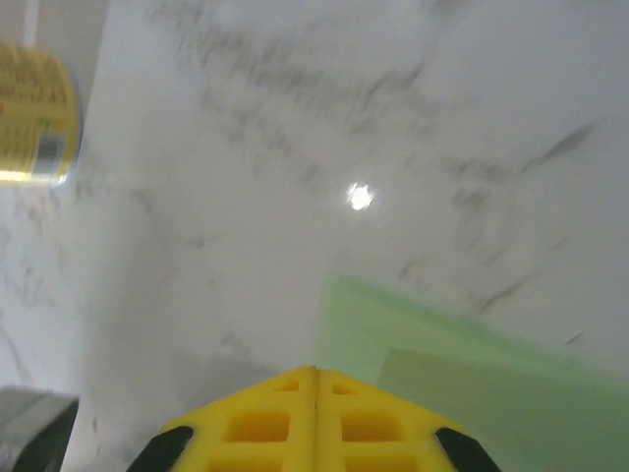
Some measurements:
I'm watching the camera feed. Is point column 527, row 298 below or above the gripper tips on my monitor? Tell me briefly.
Point column 527, row 298 appears above the gripper tips in the image.
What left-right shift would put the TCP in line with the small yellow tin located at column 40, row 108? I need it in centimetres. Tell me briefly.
13.5 centimeters left, roughly.
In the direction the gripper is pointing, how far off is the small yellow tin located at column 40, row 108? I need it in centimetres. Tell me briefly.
12.4 centimeters ahead.
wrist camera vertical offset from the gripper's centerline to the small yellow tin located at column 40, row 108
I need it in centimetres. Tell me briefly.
Just 5.2 centimeters up.
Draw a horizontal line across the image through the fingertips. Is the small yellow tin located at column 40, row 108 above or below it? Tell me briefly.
In the image, the small yellow tin located at column 40, row 108 is above the fingertips.
